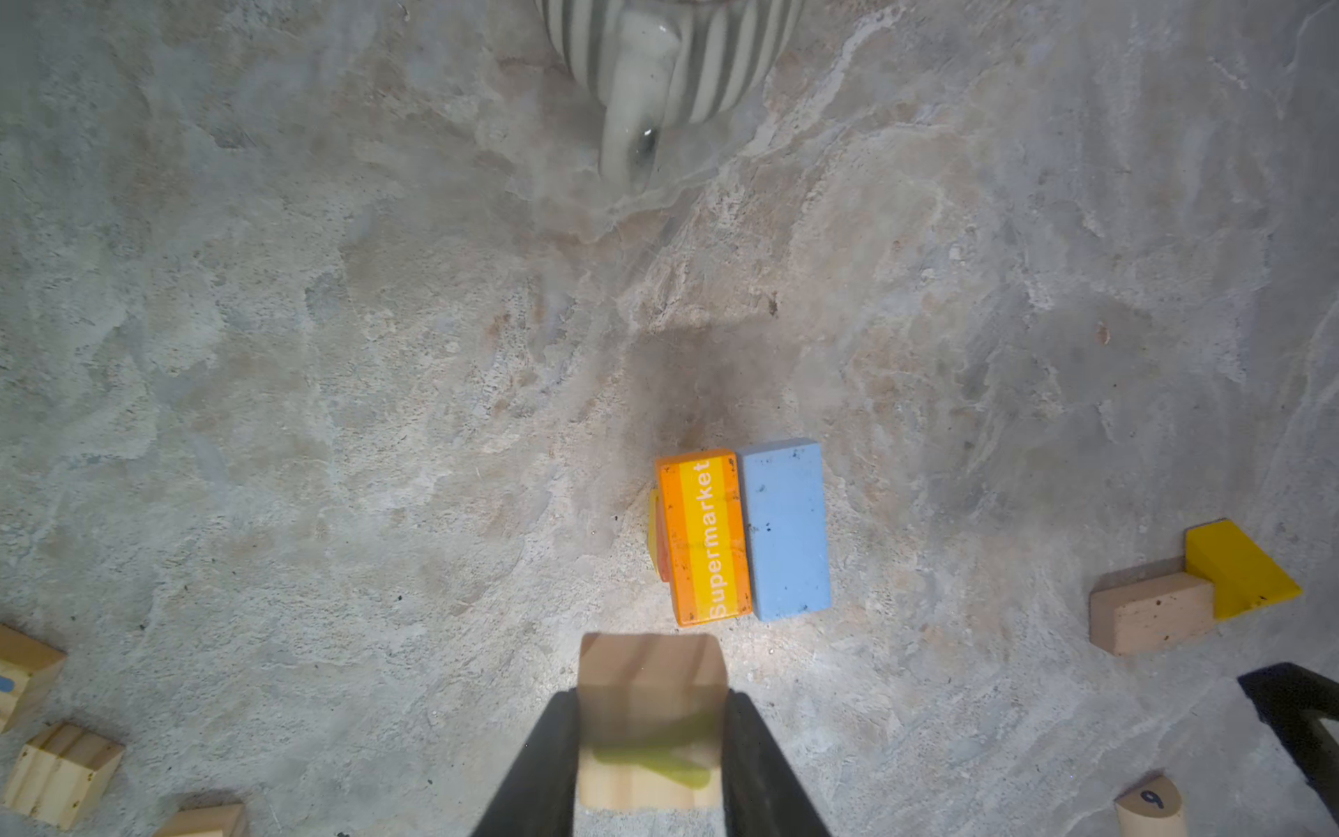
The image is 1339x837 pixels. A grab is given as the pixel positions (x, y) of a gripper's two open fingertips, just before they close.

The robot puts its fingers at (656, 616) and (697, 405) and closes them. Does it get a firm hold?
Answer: Yes

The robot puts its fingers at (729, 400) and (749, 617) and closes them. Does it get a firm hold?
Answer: Yes

